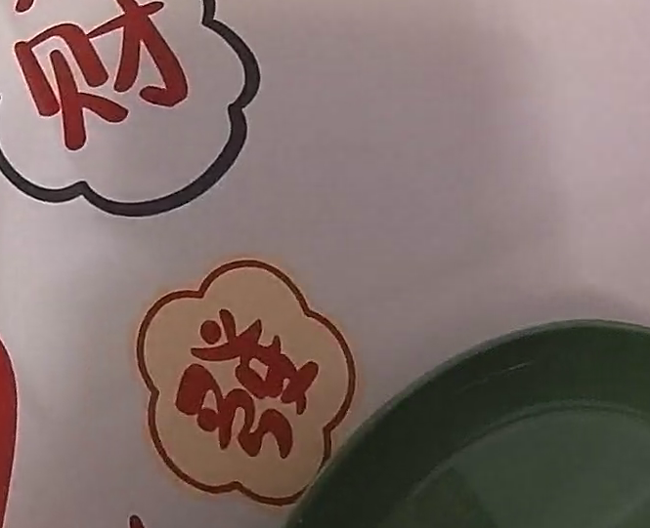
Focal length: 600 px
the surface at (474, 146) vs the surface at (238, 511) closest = surface at (238, 511)
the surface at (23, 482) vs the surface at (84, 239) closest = surface at (23, 482)
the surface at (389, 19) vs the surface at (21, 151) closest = surface at (21, 151)
